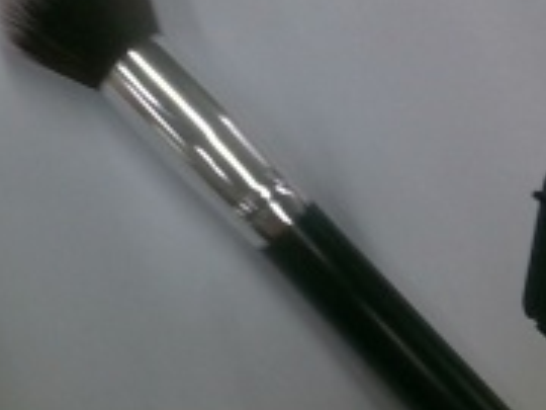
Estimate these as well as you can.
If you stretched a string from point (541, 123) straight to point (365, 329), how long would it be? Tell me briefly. Measured point to point, point (541, 123) and point (365, 329) are 68 mm apart.
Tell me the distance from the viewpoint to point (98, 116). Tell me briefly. Point (98, 116) is at a depth of 156 mm.
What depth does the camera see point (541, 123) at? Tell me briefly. The estimated depth of point (541, 123) from the camera is 170 mm.
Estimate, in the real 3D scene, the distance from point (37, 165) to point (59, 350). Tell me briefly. The segment joining point (37, 165) and point (59, 350) has a length of 44 mm.
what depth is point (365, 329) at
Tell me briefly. From the viewpoint of this photo, point (365, 329) is 149 mm away.
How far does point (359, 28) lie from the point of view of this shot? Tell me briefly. Point (359, 28) has a depth from the camera of 165 mm.
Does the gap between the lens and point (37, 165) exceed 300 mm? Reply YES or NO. NO
